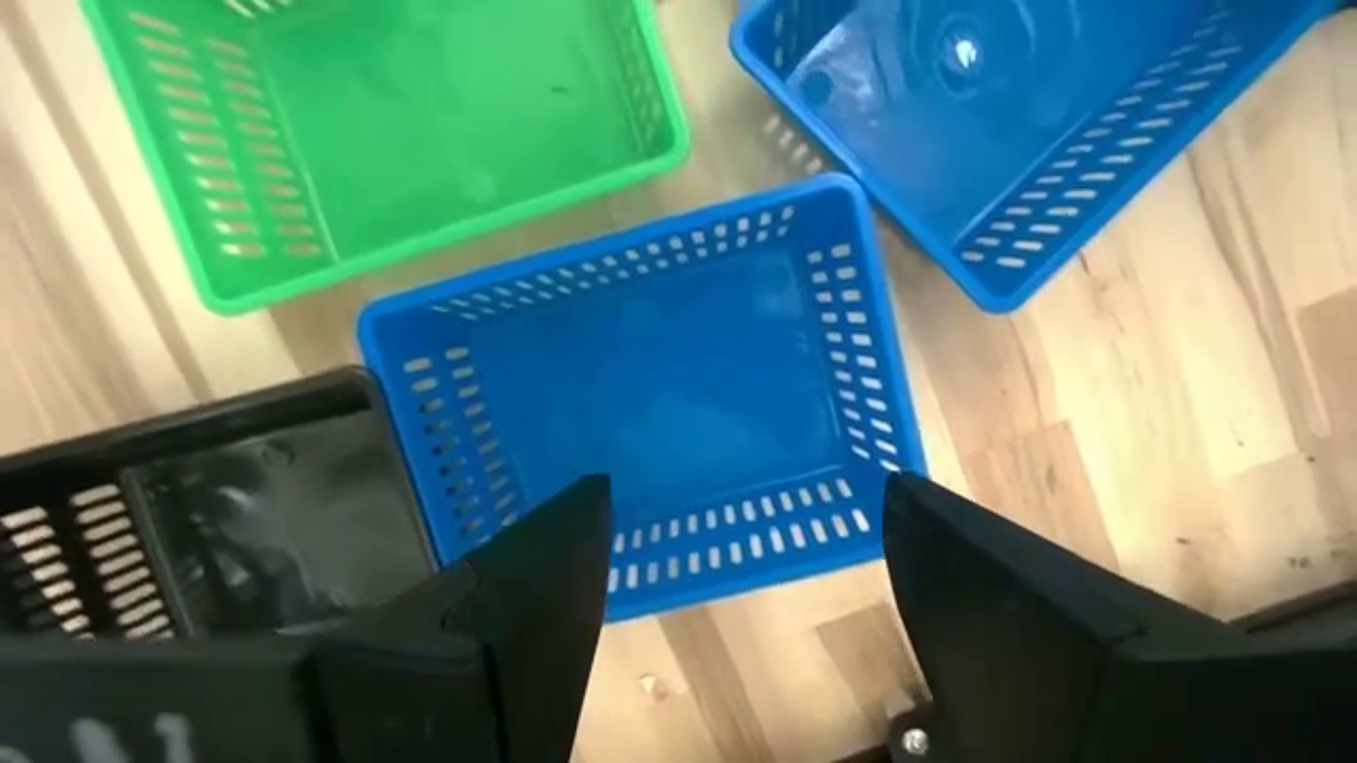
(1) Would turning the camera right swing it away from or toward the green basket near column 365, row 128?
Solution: away from
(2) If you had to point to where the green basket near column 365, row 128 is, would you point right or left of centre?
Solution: left
